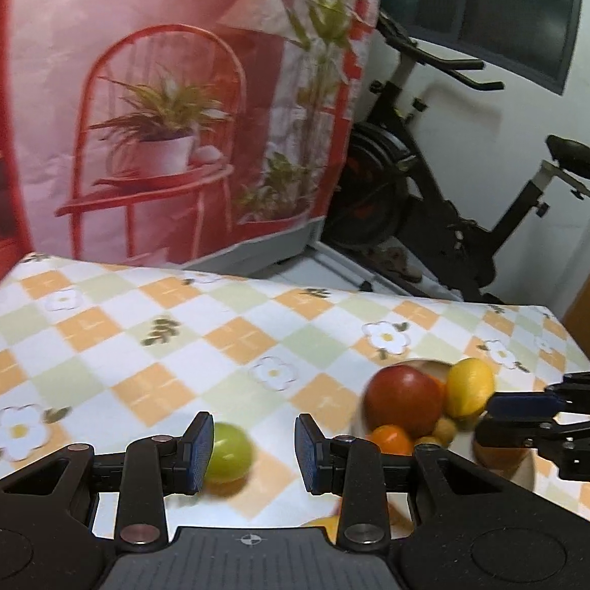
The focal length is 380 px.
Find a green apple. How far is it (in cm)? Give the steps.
Position in the image: (232, 455)
Edges: (225, 483), (236, 426)
Apparent size = sqrt((236 - 225)^2 + (483 - 426)^2) = 58 px
True size ≈ 4.1 cm
Distance from the camera = focal length * true size / apparent size = 380 * 4.1 / 58 = 26.9 cm
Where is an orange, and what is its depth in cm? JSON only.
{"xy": [390, 439], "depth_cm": 26.8}
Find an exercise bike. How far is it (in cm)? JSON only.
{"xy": [374, 207], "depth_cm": 128.4}
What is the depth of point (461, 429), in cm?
32.6
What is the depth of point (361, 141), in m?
1.181
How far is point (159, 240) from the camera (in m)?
0.859
